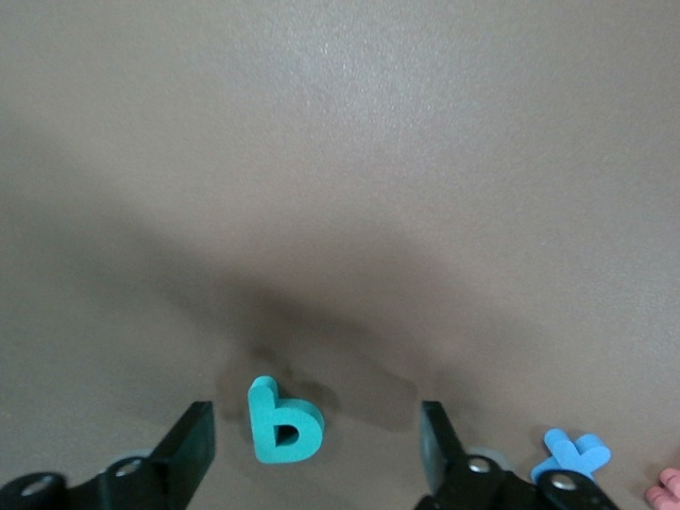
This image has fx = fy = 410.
1. I need to know: is point (585, 44) over 7 centimeters from the camera? Return JSON.
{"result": true}
2. Give me the range from the camera to point (599, 356). (in cm) No need to be exact. Return JSON.
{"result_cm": 15}
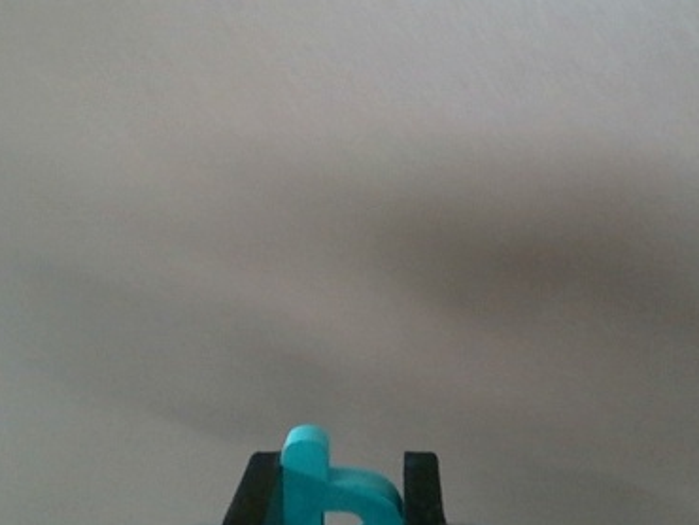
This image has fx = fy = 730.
3. I need to know: is point (543, 427) over 30 centimeters from the camera? Return JSON.
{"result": false}
4. Give me the range from the camera to point (437, 405). (in cm) No need to be exact. Return JSON.
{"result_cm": 19}
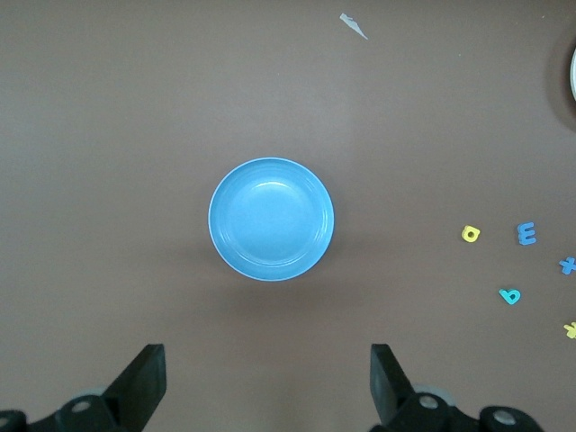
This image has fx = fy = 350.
5. I need to know: is point (310, 204) over 40 centimeters from the camera? Return JSON.
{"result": true}
6. Give me the range from the camera to point (62, 167). (in cm) No need to be exact. Return JSON.
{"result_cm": 56}
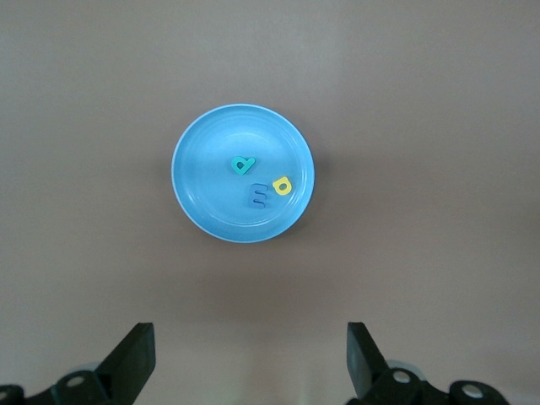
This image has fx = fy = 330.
7. I need to know: is point (67, 163) over 100 centimeters from the camera? Return JSON.
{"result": false}
8. Give me the range from the camera to point (180, 310). (in cm) No need to be exact. Return JSON.
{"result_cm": 55}
